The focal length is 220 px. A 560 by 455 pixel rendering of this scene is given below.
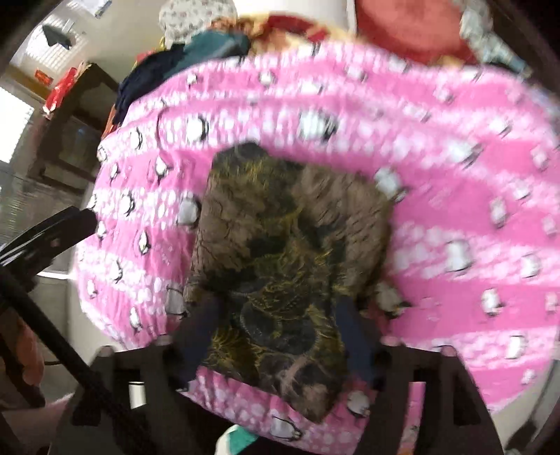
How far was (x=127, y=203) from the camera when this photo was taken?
341 millimetres

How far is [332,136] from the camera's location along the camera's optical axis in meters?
0.219

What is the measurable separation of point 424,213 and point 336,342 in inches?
6.77

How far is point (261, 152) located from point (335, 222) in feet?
0.401

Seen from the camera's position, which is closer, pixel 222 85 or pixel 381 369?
pixel 381 369

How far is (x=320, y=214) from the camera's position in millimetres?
215

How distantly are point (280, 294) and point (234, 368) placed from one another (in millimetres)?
107

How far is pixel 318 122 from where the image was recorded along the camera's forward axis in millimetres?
222

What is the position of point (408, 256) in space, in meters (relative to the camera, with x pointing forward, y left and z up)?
(0.207, -0.147, -0.017)

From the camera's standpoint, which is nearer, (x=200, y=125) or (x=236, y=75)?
(x=200, y=125)

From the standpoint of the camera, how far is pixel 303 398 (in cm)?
17.2

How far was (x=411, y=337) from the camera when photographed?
0.614 feet

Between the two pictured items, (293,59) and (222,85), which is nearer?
(293,59)

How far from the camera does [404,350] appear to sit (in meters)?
0.068

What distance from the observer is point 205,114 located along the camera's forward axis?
0.278 m

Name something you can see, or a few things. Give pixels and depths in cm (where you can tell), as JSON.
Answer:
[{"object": "garment", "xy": [286, 252], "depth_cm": 21.3}, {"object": "dark cabinet", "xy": [77, 133]}]

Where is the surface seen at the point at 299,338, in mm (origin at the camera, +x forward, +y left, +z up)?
(193, -22, -96)

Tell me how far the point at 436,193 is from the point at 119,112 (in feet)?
2.599
